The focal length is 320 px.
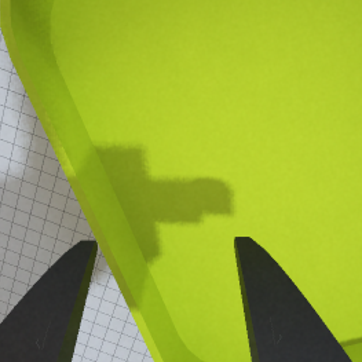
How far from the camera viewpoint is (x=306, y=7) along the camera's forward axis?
16.3 cm

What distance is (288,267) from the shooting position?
0.200 meters

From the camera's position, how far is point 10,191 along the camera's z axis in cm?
21.1

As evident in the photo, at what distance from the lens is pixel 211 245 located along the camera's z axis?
0.202m

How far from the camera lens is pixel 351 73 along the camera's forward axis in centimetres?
16.8

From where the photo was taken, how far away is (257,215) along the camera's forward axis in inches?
7.62

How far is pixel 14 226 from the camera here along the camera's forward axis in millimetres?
217

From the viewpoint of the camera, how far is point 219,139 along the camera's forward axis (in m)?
0.185

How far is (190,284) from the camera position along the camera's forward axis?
0.210 meters
